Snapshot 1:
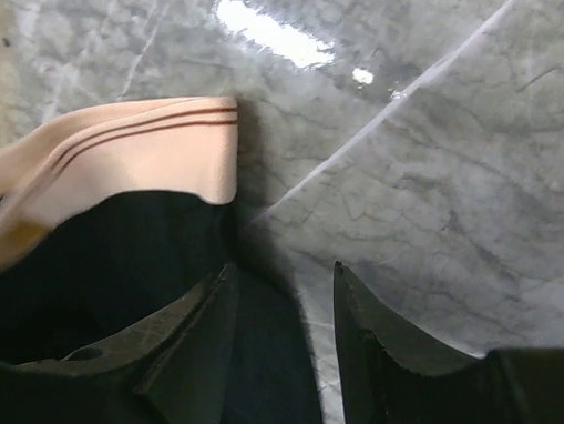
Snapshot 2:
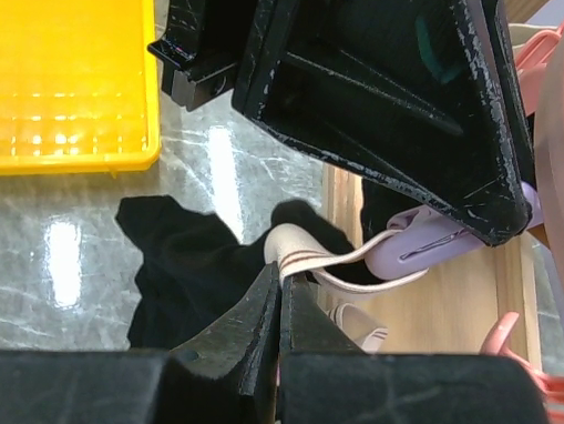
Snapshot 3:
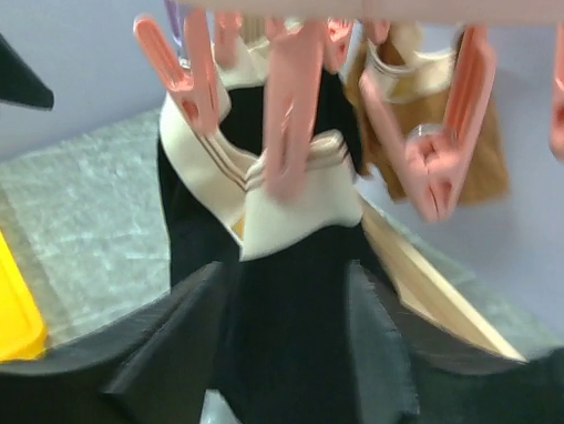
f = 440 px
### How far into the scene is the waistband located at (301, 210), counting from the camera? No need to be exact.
0.18 m

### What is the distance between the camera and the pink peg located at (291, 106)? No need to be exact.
0.15 m

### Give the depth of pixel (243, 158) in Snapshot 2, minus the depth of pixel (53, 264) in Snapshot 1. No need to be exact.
0.29 m

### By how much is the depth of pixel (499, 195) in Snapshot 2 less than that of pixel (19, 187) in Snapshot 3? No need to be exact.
0.56 m

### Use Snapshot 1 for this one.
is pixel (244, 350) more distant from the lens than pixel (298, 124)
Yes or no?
yes

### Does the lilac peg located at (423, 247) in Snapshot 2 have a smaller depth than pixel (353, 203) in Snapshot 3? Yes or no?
yes

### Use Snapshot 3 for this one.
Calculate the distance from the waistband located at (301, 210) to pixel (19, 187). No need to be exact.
0.65 m

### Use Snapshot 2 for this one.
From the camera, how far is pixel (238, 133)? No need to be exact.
0.51 m

